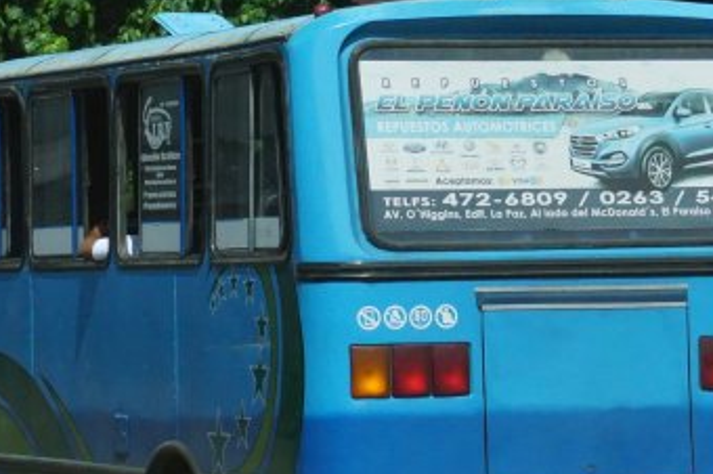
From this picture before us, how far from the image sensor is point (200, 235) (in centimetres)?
1370

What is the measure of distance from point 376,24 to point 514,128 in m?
0.70

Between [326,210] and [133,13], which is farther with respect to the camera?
[133,13]

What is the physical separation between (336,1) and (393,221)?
21320 mm

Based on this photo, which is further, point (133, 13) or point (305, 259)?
point (133, 13)

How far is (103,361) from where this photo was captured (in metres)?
14.6

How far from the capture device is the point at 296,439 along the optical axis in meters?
12.6

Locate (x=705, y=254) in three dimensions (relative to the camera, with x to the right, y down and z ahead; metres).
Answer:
(1.40, 0.07, 13.09)

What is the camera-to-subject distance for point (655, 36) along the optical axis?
43.4ft

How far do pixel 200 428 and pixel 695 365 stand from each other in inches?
83.2

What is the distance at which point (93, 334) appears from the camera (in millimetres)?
14699

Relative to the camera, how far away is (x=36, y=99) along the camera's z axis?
50.3ft

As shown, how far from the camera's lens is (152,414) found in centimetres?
1406

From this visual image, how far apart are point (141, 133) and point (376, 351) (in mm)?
2197

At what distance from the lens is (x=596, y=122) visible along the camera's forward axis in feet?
42.9

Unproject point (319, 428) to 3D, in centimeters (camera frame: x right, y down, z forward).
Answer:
(-14, 73, 1243)

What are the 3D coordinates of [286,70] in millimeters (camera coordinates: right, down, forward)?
(-276, -655, 12811)

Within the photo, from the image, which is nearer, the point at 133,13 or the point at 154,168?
the point at 154,168

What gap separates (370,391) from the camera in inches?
492

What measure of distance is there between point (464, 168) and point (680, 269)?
0.97 meters

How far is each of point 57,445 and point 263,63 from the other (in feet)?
9.39
